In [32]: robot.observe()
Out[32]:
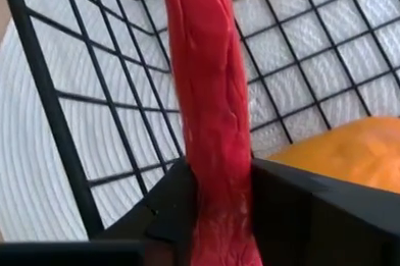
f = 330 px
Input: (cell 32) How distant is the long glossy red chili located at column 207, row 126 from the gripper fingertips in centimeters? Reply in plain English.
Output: Something like 2.9 cm.
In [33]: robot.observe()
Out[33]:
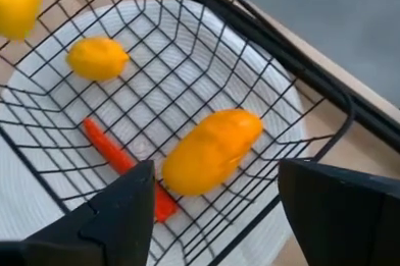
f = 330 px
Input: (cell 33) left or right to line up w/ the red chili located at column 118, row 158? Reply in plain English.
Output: That's left.
